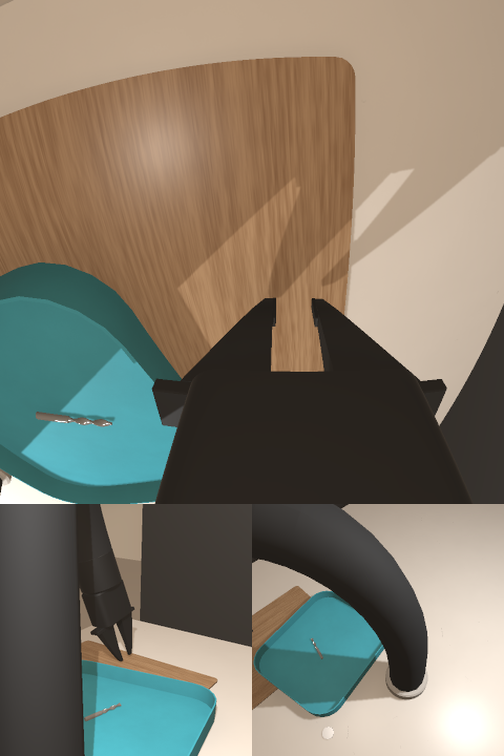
In this image, the tray at (58,378) is behind point (79,302) by roughly 47 millimetres.
In camera coordinates, point (382,343) has a depth of 214 millimetres.
The distance from the camera to point (372,210) is 156 millimetres.
Point (287,351) lies at roughly 194 millimetres from the camera.
The camera is separated from point (422,94) by 127 millimetres.
Along the camera's viewing axis, point (380,340) is 212 millimetres out.
In the real scene, point (79,302) and the tray at (58,378) are separated by 90 millimetres, point to point.
